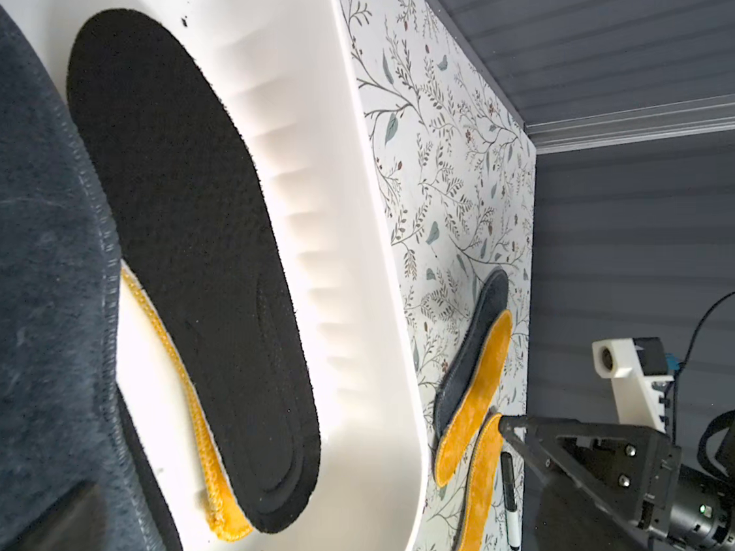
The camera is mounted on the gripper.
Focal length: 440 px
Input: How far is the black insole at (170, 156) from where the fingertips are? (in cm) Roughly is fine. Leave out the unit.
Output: 14
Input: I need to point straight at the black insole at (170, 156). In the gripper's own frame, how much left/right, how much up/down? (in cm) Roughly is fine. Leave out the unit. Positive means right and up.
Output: (-6, 4)
